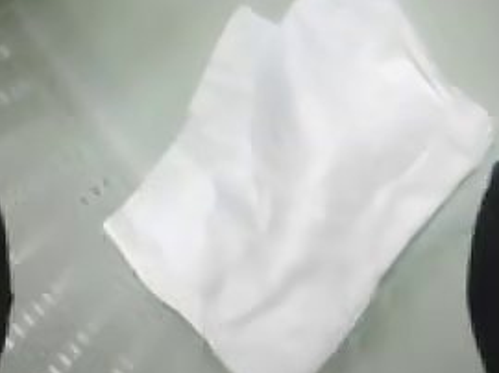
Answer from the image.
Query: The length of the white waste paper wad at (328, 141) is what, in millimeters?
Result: around 114 millimeters
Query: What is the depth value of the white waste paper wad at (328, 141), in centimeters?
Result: around 28.3 centimeters
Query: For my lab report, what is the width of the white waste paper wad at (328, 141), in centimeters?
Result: around 8.0 centimeters
